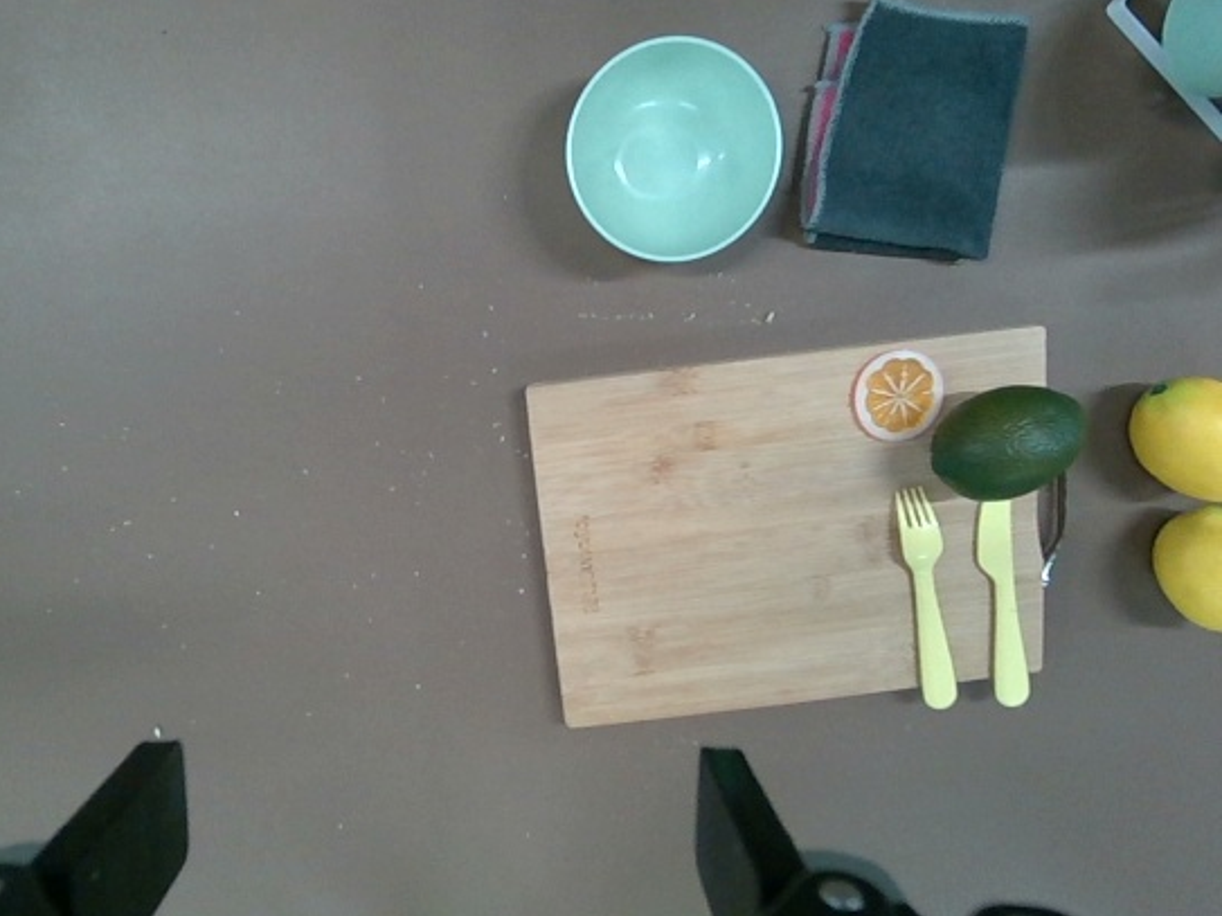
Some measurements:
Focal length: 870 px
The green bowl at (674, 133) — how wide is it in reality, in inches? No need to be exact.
5 in.
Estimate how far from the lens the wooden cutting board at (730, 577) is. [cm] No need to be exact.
57 cm.
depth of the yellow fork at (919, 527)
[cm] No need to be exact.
55 cm.
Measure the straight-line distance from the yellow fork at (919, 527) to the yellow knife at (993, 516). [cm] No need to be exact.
5 cm.
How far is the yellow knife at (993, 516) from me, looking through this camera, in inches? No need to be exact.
22 in.
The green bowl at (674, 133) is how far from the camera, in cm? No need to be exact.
51 cm.
